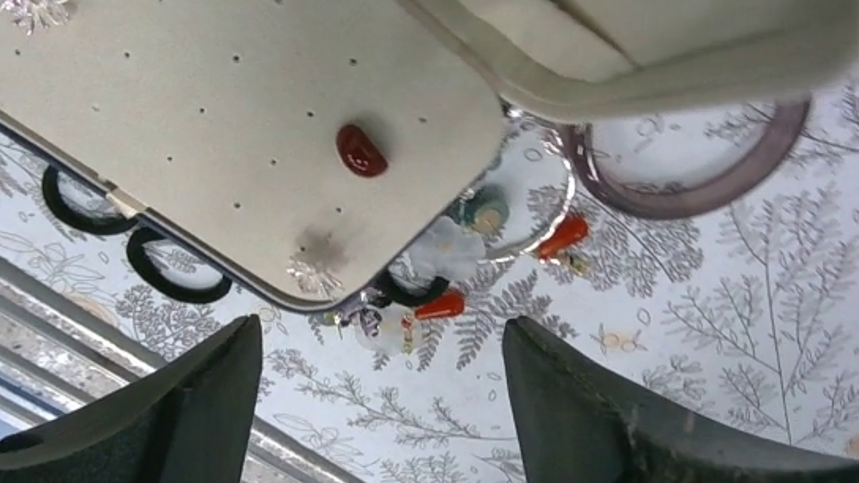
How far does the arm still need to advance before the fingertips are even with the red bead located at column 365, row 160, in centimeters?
About 5.6 cm.
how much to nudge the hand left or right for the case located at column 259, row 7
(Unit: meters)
0.034 m to the left, more or less.
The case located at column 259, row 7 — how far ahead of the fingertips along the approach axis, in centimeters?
Approx. 7.4 cm.
